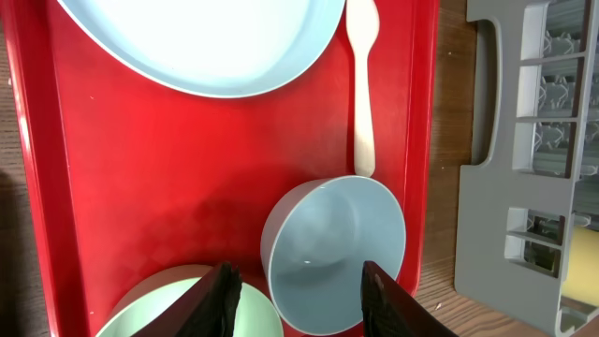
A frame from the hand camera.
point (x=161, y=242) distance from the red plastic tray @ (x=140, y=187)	4.0cm.
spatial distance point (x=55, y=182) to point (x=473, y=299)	41.4cm.
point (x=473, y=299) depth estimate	35.3cm.
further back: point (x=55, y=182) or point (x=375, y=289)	Point (x=55, y=182).
